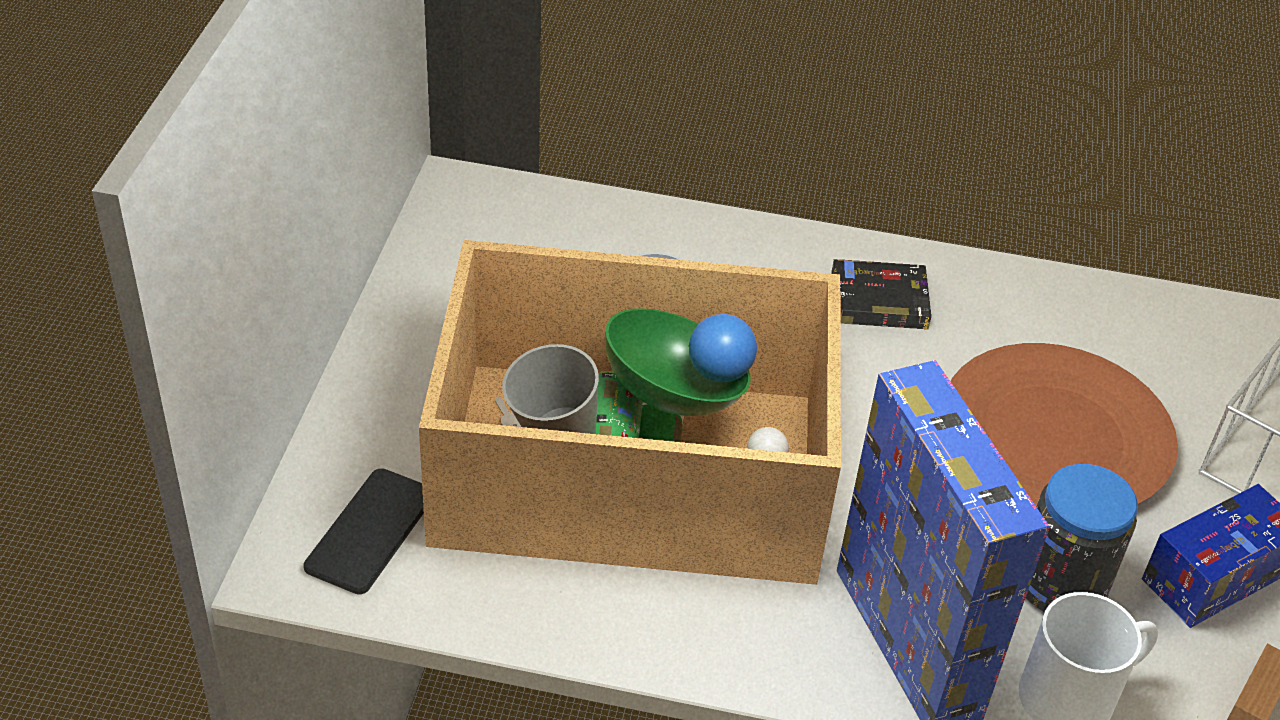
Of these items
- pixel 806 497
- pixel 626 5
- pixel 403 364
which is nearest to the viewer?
pixel 806 497

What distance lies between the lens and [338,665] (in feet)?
6.86

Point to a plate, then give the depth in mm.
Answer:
(1068, 415), 1813 mm

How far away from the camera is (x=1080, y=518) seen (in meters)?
1.54

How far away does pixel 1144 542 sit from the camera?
1.70 metres

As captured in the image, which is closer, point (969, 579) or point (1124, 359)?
point (969, 579)

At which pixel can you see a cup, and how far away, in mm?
(553, 389), 1635 mm

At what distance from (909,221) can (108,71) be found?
173.6 cm

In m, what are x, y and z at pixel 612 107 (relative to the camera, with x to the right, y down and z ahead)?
(-0.059, -0.543, 3.659)

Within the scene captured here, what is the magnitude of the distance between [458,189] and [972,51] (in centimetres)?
214.6

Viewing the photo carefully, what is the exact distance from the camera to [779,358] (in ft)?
5.83

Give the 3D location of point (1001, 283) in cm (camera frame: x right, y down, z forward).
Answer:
(41.8, -8.8, 196.5)

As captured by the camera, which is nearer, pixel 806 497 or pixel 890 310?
pixel 806 497

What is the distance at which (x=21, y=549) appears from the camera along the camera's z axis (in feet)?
8.98

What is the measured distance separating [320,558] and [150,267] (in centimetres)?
41.5

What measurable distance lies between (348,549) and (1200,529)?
814 millimetres

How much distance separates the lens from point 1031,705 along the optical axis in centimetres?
153.6

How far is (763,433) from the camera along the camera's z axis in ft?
5.63

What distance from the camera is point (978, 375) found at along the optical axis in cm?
183.4
